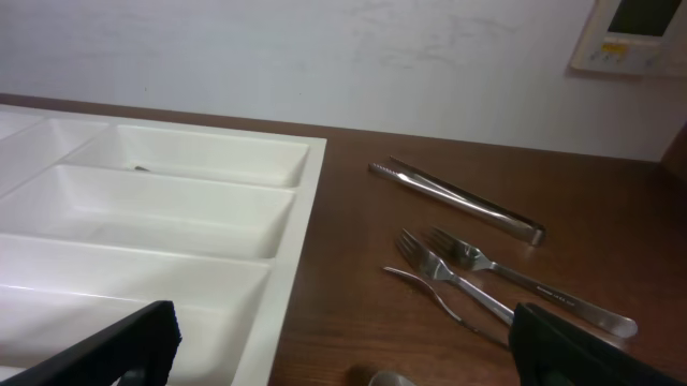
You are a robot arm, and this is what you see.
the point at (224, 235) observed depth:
35 centimeters.
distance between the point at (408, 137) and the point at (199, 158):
34 centimeters.
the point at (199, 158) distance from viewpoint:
44 centimeters.
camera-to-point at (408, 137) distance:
61 centimeters.
